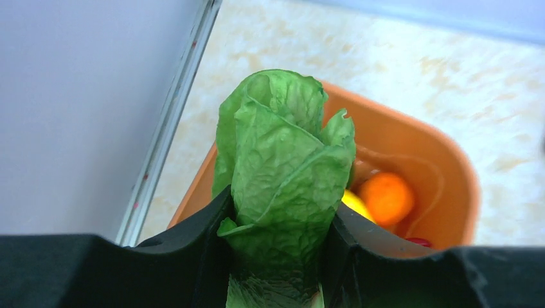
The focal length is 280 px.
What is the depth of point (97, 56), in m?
0.356
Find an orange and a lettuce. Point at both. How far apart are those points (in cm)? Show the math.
Orange: pixel (387, 195), depth ≈ 35.4 cm
Lettuce: pixel (285, 160), depth ≈ 9.3 cm
Offset across the image ≈ 14.7 cm
Depth offset = 35.4 - 9.3 = 26.1 cm
Straight-line distance = √(offset across the image² + depth offset²) = √(14.7² + 26.1²) = 30.0 cm
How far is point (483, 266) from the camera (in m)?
0.033
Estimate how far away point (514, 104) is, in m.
0.493
